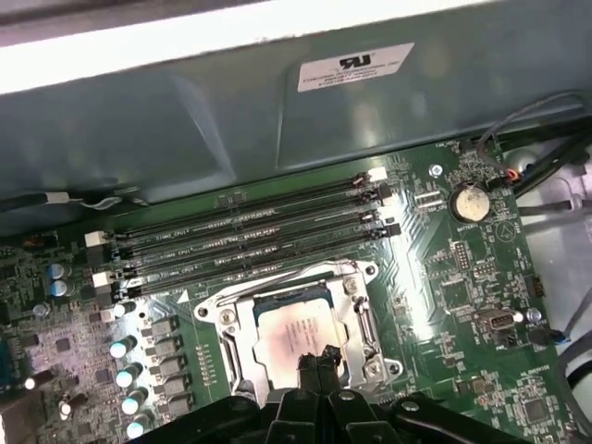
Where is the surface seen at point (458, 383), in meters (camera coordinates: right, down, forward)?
(0.093, 0.089, 0.207)

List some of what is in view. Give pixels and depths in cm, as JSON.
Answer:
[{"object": "cpu", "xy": [294, 331], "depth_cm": 19.5}, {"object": "motherboard", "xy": [462, 277], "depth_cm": 21.3}]

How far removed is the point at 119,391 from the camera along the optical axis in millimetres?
194

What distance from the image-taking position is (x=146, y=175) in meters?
0.159

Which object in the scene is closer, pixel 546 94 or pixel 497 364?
pixel 546 94

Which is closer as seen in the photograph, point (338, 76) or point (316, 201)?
point (338, 76)

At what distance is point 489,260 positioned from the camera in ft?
0.704

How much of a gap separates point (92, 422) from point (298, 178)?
0.172 metres

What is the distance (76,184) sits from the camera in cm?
15.2

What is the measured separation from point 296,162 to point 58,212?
12.1 cm

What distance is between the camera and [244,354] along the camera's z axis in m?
0.195

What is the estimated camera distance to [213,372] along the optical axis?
7.81 inches

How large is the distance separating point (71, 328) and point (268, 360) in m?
0.107

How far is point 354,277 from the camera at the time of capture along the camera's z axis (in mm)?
202

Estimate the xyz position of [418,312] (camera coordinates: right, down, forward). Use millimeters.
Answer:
(71, 49, 209)

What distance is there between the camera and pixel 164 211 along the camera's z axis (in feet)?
0.670

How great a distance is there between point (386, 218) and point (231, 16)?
16.1 cm

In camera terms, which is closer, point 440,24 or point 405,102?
point 440,24
